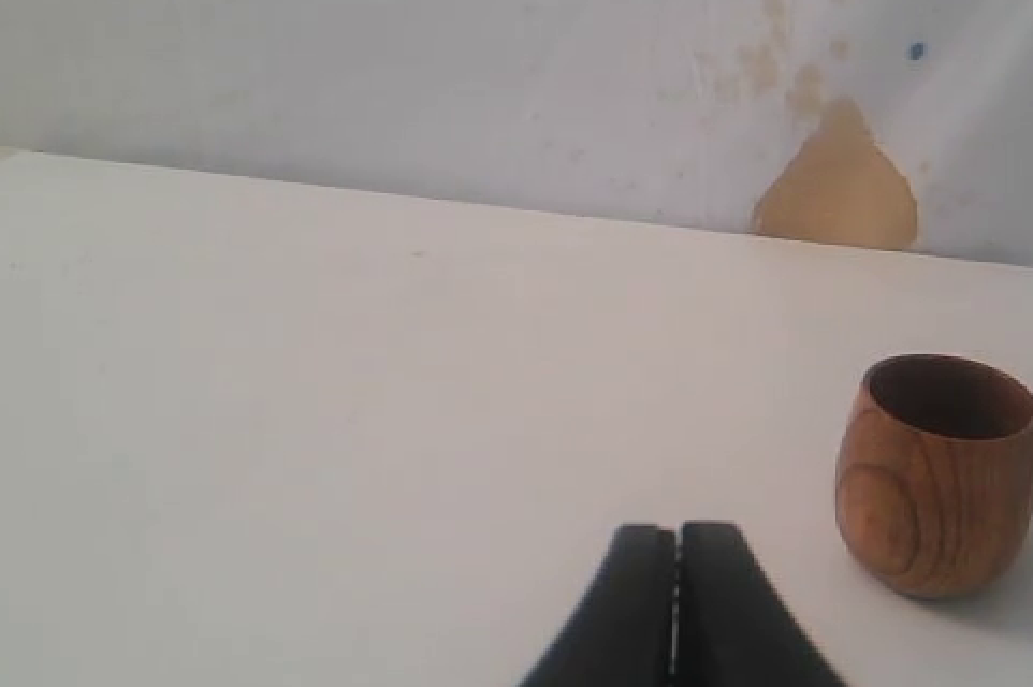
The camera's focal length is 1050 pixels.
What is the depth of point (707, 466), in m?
0.403
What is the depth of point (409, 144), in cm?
64.9
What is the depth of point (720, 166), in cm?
61.6
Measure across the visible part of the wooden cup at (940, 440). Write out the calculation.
True size ≈ 7.8 cm
Edge pixels: (921, 595), (951, 356)
Size in the image = √((951 - 921)² + (595 - 356)²) = 241 px
